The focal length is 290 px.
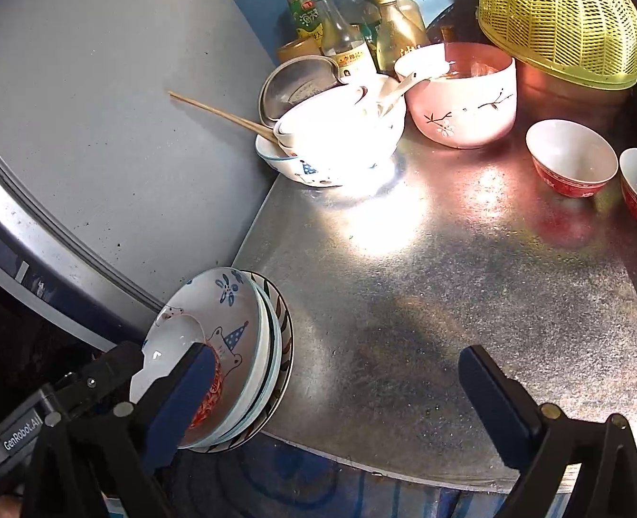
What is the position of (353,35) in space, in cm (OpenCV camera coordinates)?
(4.6, -32.6, 33.3)

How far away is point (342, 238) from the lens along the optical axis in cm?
32.1

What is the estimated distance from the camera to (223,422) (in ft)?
0.58

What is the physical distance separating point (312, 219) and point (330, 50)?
0.26 metres

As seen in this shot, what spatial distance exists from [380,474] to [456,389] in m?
0.09

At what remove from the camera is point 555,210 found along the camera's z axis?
0.727 ft

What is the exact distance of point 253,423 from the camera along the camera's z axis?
20.3cm

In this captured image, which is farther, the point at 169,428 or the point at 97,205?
the point at 97,205

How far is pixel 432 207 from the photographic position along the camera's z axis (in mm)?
292

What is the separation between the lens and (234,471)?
22.1 cm

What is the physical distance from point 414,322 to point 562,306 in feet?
0.44

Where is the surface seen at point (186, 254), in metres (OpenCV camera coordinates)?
(-0.182, -0.007, 0.374)

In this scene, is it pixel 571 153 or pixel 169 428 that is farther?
pixel 571 153

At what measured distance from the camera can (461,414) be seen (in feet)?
0.57

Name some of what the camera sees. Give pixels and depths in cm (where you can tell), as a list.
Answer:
- galvanized metal counter (456, 299): 22.6 cm
- yellow mesh basket (561, 19)
- spoon (402, 89): 26.0 cm

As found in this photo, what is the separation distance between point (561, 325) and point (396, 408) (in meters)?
0.15

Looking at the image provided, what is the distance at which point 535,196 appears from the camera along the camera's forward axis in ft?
0.79

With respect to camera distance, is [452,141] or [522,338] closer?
[522,338]
